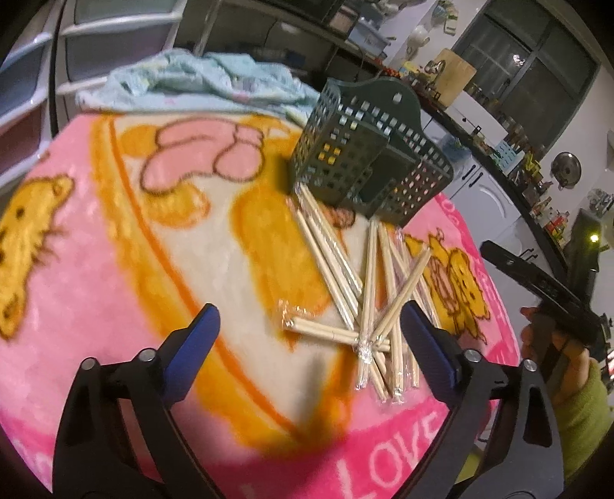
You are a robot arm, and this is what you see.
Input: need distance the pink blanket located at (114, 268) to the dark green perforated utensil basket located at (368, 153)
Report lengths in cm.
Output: Best guess: 24.0 cm.
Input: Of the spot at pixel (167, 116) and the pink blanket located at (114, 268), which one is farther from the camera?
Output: The spot at pixel (167, 116) is the farther one.
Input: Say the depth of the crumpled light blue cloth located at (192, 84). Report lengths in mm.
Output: Somewhere near 277 mm.
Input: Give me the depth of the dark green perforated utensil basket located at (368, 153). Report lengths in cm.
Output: The dark green perforated utensil basket located at (368, 153) sits about 21.6 cm away.
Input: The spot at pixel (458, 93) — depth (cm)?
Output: Depth: 126.7 cm.
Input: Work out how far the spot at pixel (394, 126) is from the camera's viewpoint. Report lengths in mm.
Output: Close to 261 mm.
